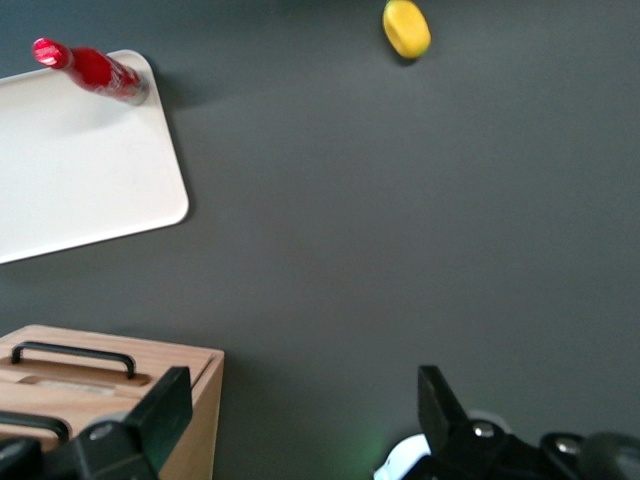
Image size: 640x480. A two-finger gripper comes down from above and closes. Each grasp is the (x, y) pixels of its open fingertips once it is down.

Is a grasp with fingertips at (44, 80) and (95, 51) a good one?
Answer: Yes

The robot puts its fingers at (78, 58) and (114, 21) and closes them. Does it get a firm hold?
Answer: No

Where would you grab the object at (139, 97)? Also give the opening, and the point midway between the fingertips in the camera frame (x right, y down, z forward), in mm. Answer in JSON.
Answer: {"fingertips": [[66, 84], [80, 42]], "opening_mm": 48, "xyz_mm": [-278, -196, 423]}

